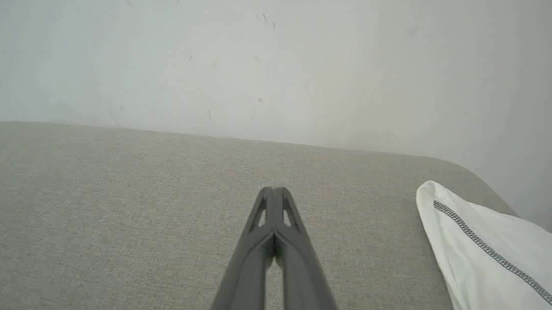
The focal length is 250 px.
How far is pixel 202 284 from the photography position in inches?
8.37

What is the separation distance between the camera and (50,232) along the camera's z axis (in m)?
0.24

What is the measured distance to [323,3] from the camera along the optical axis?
46.6cm

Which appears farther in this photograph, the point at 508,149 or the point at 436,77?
the point at 508,149

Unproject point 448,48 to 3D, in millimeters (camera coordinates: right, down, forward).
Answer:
(335, -208, 481)

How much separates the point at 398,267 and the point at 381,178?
0.552 ft

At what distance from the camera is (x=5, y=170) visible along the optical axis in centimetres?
33.3

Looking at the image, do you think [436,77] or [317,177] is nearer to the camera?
[317,177]

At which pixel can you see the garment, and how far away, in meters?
(504, 269), 0.215 meters

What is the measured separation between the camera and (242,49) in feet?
1.72

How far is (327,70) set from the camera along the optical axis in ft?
1.73

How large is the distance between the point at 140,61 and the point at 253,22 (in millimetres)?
273

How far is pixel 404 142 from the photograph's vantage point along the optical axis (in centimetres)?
59.4

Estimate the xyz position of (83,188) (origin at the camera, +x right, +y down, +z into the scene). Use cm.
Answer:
(-24.1, 4.2, 30.4)

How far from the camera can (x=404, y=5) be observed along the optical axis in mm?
453

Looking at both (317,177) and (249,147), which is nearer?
(317,177)

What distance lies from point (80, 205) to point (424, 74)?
62.0 centimetres

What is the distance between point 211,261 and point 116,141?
0.31m
